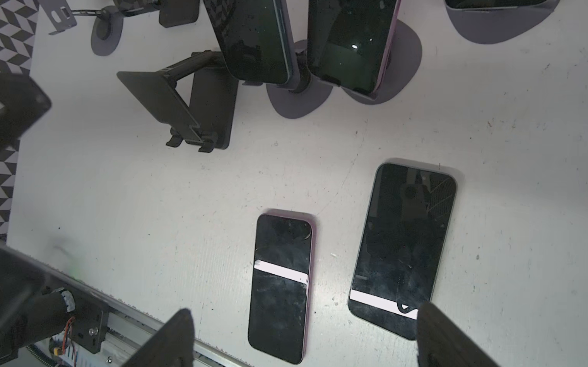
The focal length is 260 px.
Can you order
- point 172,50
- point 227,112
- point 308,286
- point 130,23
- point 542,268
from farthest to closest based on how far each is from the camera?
point 130,23
point 172,50
point 227,112
point 308,286
point 542,268

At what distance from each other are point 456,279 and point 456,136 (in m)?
0.120

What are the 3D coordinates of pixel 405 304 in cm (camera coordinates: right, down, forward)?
(10.3, 10.5, 24.2)

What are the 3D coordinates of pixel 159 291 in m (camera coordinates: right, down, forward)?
(-0.190, 0.144, 0.368)

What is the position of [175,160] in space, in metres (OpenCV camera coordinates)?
(-0.169, -0.031, 0.369)

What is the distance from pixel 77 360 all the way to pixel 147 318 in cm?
16.6

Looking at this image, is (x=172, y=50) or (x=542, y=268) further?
(x=172, y=50)

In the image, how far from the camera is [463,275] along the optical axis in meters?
0.230

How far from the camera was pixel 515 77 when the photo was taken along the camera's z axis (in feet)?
0.725

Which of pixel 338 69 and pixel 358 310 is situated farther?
pixel 358 310

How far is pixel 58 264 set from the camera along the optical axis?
46.6cm

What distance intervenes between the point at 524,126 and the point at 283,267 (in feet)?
0.840

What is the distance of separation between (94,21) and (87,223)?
0.344 meters

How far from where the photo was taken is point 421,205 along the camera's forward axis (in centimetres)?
23.9

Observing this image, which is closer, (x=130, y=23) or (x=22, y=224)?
(x=130, y=23)

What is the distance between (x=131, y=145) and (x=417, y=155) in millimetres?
409

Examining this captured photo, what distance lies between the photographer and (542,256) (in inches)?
8.22

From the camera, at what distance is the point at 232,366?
31.6 centimetres

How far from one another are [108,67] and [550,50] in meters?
0.585

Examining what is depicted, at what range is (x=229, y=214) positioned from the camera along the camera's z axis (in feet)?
1.080

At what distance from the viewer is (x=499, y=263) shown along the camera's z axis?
0.721 feet

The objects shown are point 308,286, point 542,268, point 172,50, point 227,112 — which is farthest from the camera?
point 172,50

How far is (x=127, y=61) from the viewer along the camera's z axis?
422 mm
